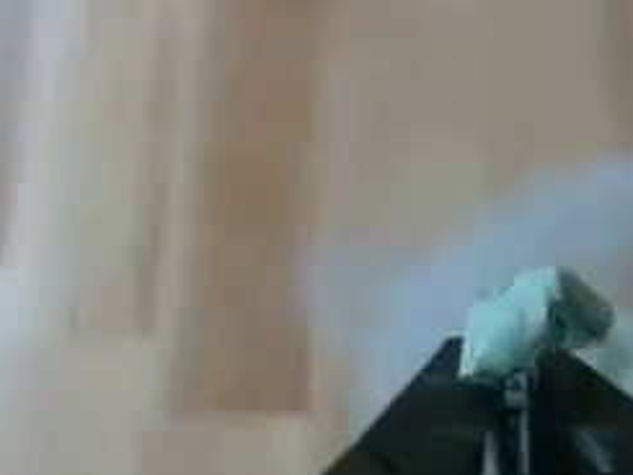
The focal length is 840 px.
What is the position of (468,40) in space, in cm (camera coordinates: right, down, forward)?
(4.2, -5.4, 22.5)

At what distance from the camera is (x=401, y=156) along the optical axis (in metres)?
0.22

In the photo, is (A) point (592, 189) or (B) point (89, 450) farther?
(B) point (89, 450)

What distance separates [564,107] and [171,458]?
13.5 cm

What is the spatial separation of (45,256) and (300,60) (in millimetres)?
91

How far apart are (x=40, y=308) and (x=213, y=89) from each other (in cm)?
7.8

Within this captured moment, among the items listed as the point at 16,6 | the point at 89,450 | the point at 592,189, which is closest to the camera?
the point at 592,189

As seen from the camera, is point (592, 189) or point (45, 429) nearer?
point (592, 189)

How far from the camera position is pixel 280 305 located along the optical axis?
0.728 ft

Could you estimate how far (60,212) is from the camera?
0.827 feet

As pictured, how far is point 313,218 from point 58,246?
0.08m

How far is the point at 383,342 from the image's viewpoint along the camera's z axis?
0.21 metres

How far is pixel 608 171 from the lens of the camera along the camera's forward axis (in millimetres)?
203

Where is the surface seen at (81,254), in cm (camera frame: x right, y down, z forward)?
(-6.4, 0.5, 24.6)

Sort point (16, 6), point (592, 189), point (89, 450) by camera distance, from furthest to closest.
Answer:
1. point (16, 6)
2. point (89, 450)
3. point (592, 189)

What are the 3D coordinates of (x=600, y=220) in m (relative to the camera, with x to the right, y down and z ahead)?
(0.071, -0.004, 0.200)

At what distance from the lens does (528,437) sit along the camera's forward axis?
99 millimetres

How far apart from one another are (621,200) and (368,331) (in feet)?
0.23

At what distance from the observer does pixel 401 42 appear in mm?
232

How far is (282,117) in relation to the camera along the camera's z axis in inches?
9.34

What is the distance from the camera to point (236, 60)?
247 millimetres

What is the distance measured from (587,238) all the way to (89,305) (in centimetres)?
13.6
